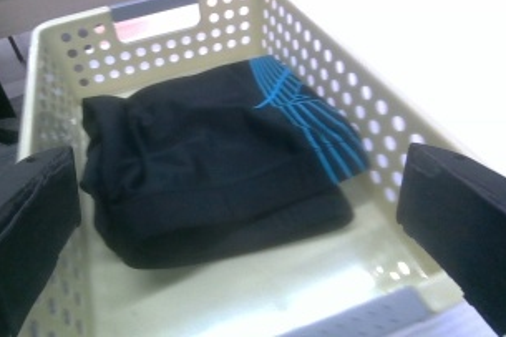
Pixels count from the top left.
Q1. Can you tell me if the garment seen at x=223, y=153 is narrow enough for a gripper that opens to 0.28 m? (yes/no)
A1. Yes.

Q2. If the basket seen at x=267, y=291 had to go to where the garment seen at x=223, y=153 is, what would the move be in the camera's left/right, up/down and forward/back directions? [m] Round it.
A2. 0.02 left, 0.08 up and 0.04 forward

